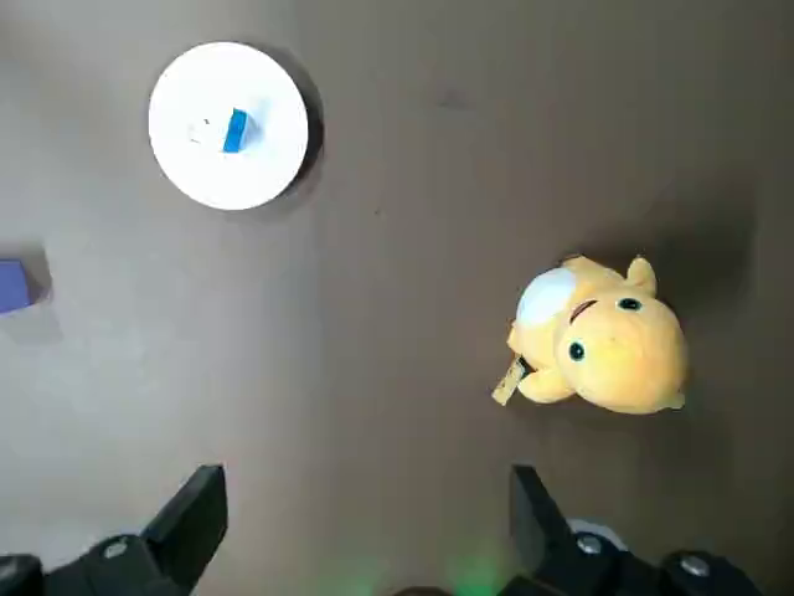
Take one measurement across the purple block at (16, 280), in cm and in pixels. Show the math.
Actual size ≈ 6.0 cm
Edge pixels: (16, 261), (16, 309)
Size in the image = 309 − 261 = 48 px
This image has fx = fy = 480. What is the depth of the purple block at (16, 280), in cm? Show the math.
Depth = focal length × actual size / size in the image = 480 × 6.0 / 48 = 60.0 cm
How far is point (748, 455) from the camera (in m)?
0.65
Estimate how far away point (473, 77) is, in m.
0.56
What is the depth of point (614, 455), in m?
0.65
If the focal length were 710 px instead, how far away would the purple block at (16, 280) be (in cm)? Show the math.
Depth = focal length × actual size / size in the image = 710 × 6.0 / 48 = 88.8 cm
